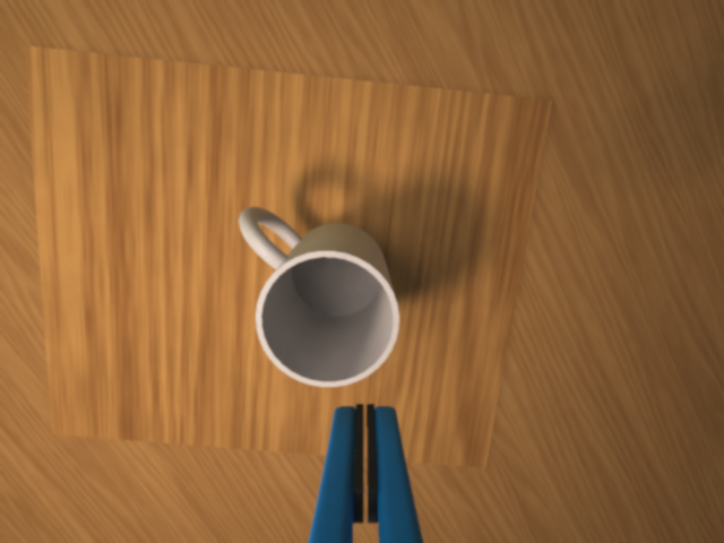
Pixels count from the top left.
Seen from the camera, the point at <278, 533> lies further off than the mug near <322, 301> by about 5.5 centimetres.
Comparing the point at <18, 502> with the point at <579, 13>, the nearer to the camera is the point at <579, 13>.
Of the point at <567, 213> and the point at <481, 522>, the one with the larger depth is the point at <481, 522>.
